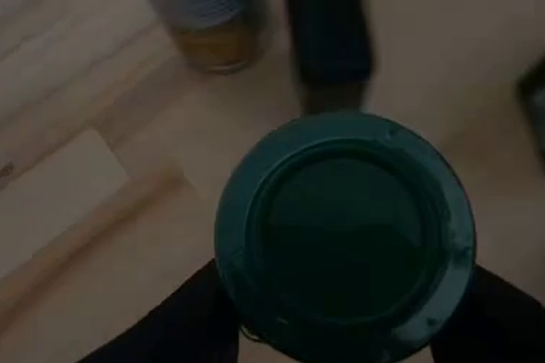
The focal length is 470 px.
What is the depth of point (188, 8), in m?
0.206
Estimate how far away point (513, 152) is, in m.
0.254
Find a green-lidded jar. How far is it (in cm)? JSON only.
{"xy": [343, 241], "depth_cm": 8.0}
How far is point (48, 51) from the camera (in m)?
0.288
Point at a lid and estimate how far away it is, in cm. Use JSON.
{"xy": [246, 314], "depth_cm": 8.0}
